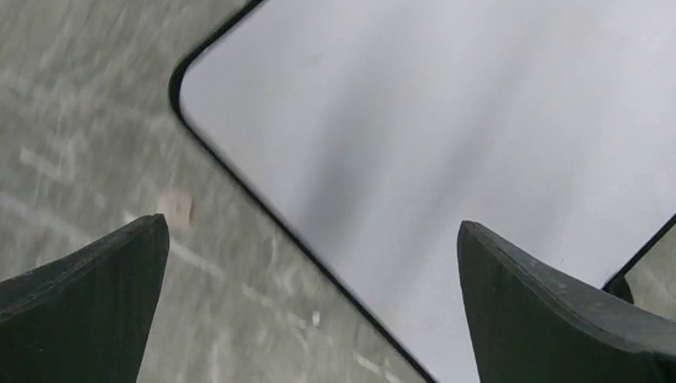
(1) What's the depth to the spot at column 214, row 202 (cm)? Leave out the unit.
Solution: 43.0
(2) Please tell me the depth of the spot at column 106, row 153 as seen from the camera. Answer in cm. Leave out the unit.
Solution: 44.3
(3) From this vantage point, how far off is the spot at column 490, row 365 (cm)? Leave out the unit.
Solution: 12.0
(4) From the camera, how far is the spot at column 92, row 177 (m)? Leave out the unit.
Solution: 0.440
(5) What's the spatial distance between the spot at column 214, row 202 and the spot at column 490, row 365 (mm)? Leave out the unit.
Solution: 338
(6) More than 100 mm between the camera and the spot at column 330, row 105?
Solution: yes
